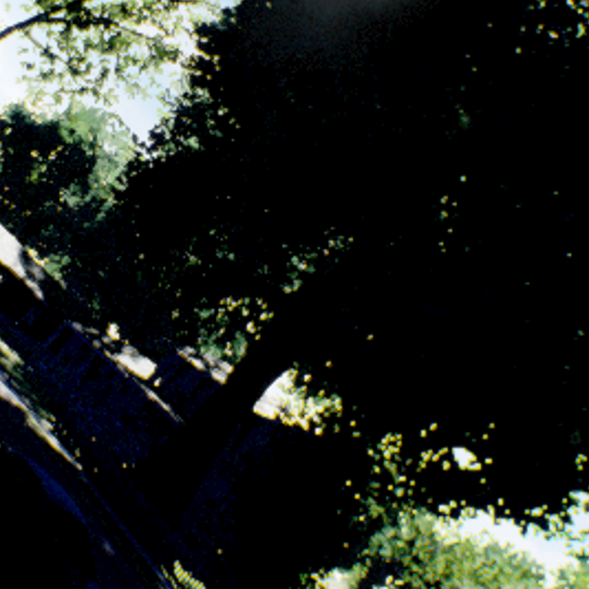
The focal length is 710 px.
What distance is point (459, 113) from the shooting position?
25.3 m

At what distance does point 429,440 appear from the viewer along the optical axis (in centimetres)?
3131

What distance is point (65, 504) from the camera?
13.4m

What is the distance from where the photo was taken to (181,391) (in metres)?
48.1

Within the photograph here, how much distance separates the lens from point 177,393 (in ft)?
158

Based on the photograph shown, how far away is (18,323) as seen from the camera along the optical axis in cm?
6012
